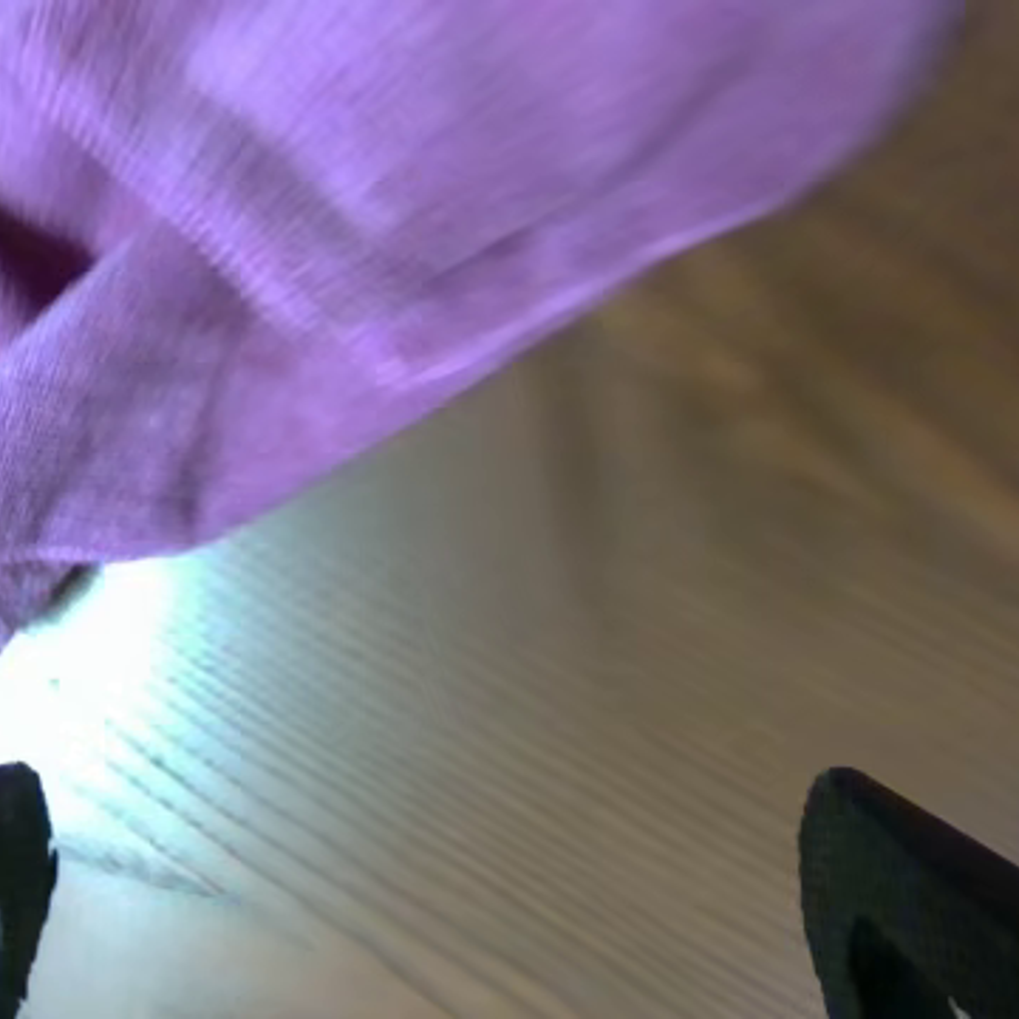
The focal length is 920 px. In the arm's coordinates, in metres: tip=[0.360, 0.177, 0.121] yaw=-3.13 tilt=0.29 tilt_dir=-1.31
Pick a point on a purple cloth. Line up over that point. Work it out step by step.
Purple cloth: at (242, 324)
Spot straight below the gripper: (456, 569)
Gap right in the image ≈ -0.049 m
Gap up in the image ≈ 0.059 m
Image right, in the arm's axes = (cos(yaw), sin(yaw)) = (cos(-3.13), sin(-3.13)) = (-1.000, -0.012)
Image up, in the arm's axes = (-sin(yaw), cos(yaw)) = (0.012, -1.000)
Move = gap right × image right + gap up × image up = -0.049 × (-1.000, -0.012) + 0.059 × (0.012, -1.000) = (0.050, -0.058) m
New position = tip + move = (0.360, 0.177) + (0.050, -0.058) = (0.410, 0.119) m
Length of the move = √(0.050² + (-0.058)²) = 0.077 m
Lined up before the move (within 0.02 m)? 0.077 ≥ 0.02, so no
